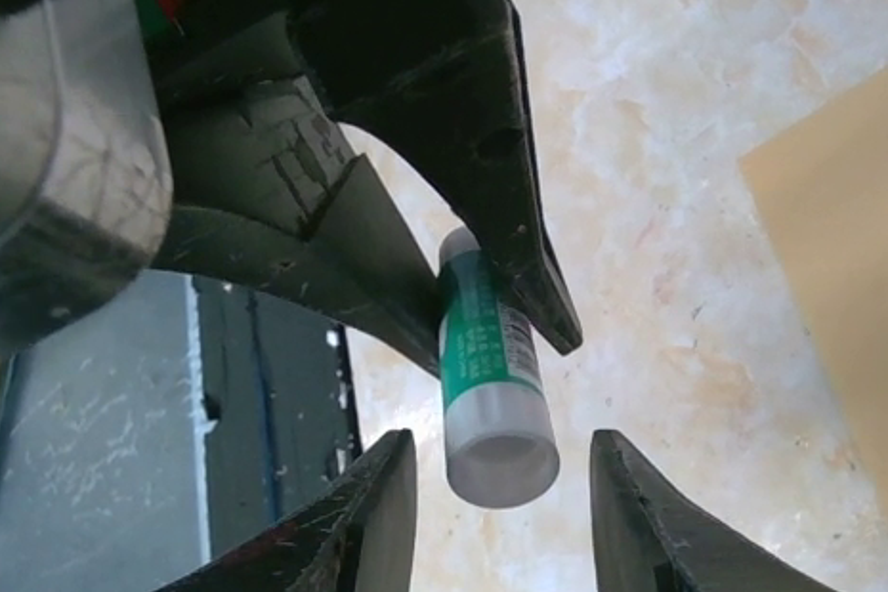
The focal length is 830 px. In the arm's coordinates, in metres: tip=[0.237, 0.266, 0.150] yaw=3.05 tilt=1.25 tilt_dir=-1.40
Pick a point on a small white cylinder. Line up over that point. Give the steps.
Small white cylinder: at (499, 424)
Going straight down, the gripper lands at: (503, 447)
Offset right in the image ≈ 0.007 m
Offset up in the image ≈ 0.003 m
Image right, in the arm's axes = (cos(yaw), sin(yaw)) = (cos(3.05), sin(3.05)) = (-0.996, 0.091)
Image up, in the arm's axes = (-sin(yaw), cos(yaw)) = (-0.091, -0.996)
Move = offset right × image right + offset up × image up = 0.007 × (-0.996, 0.091) + 0.003 × (-0.091, -0.996) = (-0.007, -0.002) m
New position = tip + move = (0.237, 0.266) + (-0.007, -0.002) = (0.230, 0.264) m
Length of the move = √((-0.007)² + (-0.002)²) = 0.007 m
Lined up already (within 0.02 m)? 0.007 < 0.02, so yes
